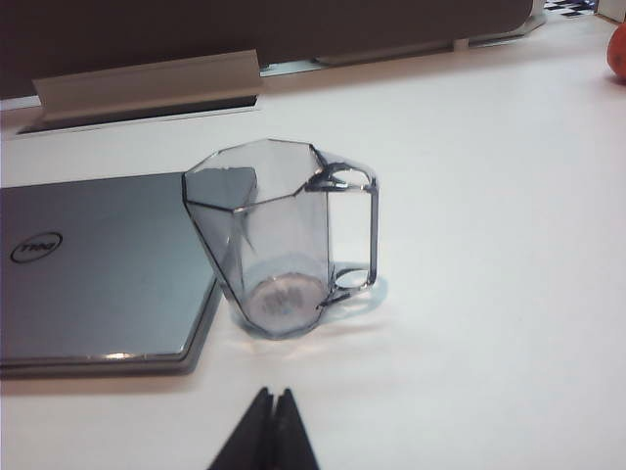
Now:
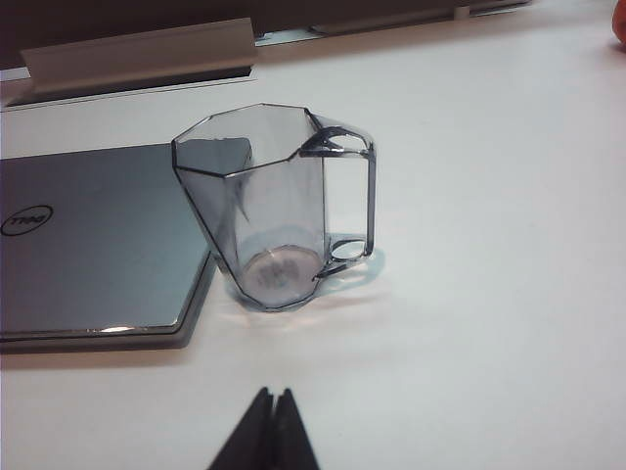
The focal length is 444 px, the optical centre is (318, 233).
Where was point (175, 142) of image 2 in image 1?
[185, 177]
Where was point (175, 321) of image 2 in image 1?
[182, 348]
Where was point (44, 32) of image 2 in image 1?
[55, 63]
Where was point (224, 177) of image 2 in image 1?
[232, 212]
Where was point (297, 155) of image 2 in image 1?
[303, 190]
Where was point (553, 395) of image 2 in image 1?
[554, 424]
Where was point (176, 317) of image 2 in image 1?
[183, 344]
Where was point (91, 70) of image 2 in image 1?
[100, 99]
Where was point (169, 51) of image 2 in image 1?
[177, 81]
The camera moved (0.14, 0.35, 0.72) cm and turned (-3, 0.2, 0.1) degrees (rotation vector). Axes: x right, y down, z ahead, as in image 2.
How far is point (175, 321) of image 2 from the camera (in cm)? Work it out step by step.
Match in image 1: (182, 348)
Lens distortion: small
Without the rotation = (182, 348) rotated by (3, -0.2, -0.1) degrees = (182, 324)
Parallax in x = 182 − 175 = 7 px, too small to triangulate
Estimated depth ≈ 25.1 cm
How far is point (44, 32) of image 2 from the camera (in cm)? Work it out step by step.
Match in image 1: (55, 63)
Lens distortion: small
Without the rotation = (55, 63) rotated by (3, -0.2, -0.1) degrees = (47, 36)
Parallax in y = 36 − 32 = 4 px, too small to triangulate
Estimated depth ≈ 70.7 cm
